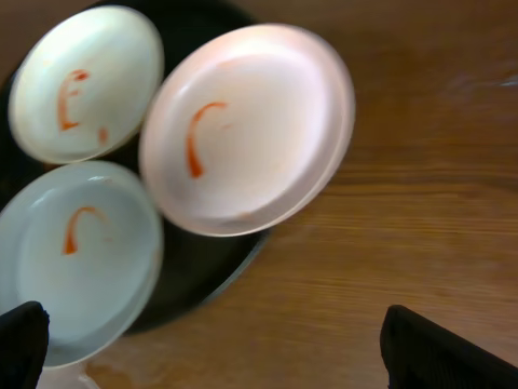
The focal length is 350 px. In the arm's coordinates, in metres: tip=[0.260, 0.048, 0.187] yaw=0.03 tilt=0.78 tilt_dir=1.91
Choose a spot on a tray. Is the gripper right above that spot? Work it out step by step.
Tray: at (205, 260)
Spot straight below the gripper: (285, 310)
Error right in the picture ≈ -0.066 m
Error up in the picture ≈ 0.040 m
Picture right, in the arm's axes = (cos(yaw), sin(yaw)) = (cos(0.03), sin(0.03)) = (1.000, 0.030)
Picture up, in the arm's axes = (-sin(yaw), cos(yaw)) = (-0.030, 1.000)
Move = error right * picture right + error up * picture up = -0.066 * (1.000, 0.030) + 0.040 * (-0.030, 1.000) = (-0.067, 0.038) m
Goal = tip + move = (0.260, 0.048) + (-0.067, 0.038) = (0.193, 0.086) m
Length of the move = sqrt((-0.067)^2 + 0.038^2) = 0.077 m
Lined up (within 0.02 m)? 0.077 >= 0.02, so no
